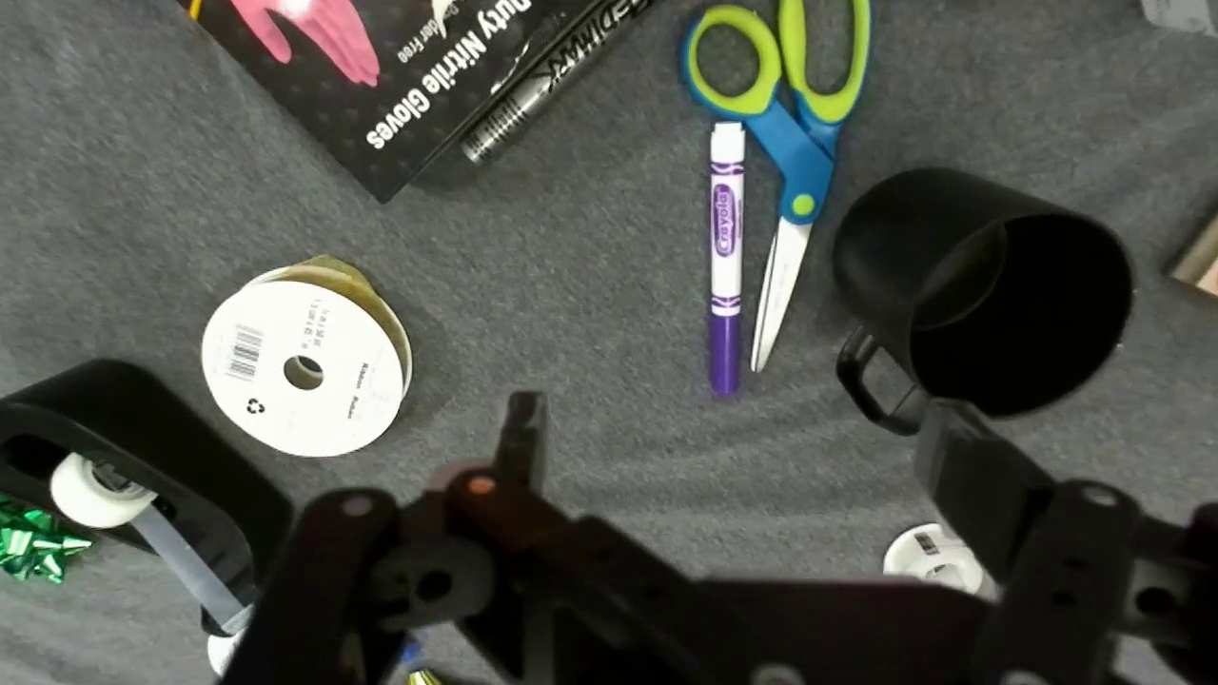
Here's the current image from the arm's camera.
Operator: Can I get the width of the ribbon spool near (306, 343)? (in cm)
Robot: 10.5 centimeters
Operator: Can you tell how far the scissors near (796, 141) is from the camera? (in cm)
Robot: 31.5 centimeters
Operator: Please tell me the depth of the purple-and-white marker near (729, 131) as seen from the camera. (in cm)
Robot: 31.4 centimeters
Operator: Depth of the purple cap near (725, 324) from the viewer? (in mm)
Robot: 360 millimeters
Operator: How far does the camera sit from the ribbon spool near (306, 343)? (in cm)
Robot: 34.8 centimeters
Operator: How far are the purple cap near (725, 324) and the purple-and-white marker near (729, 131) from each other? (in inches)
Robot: 3.8 inches
